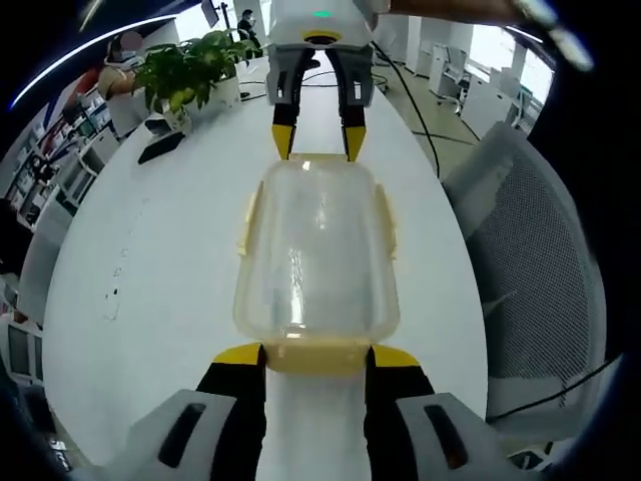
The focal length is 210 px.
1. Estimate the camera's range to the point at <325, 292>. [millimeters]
~178mm
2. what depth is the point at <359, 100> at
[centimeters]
~16.2cm
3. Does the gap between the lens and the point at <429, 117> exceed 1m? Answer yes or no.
yes
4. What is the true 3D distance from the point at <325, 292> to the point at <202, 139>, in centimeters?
~51.6cm
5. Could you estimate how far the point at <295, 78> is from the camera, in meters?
~0.148m
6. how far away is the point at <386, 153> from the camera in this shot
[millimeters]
~360mm
